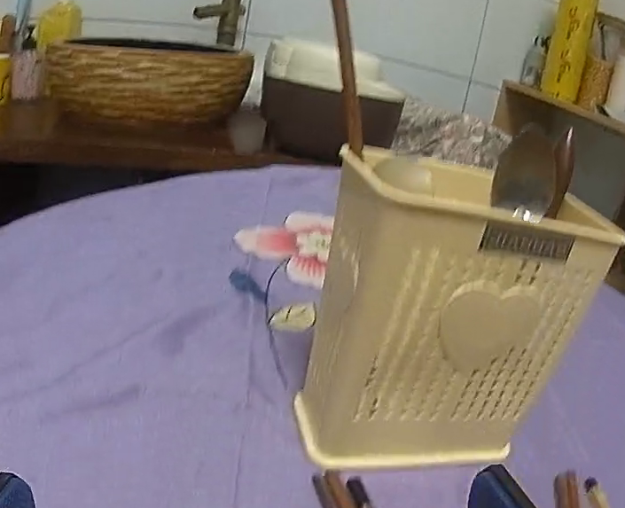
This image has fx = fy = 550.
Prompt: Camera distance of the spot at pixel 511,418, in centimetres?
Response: 29.1 cm

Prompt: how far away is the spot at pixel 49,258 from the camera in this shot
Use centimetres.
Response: 40.6 cm

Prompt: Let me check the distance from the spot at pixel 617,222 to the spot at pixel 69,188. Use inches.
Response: 49.3 in

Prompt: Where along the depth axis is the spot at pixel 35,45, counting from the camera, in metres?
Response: 0.995 m

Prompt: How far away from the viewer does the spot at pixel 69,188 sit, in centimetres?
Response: 108.5 cm

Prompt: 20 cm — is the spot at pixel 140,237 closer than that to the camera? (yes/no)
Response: no

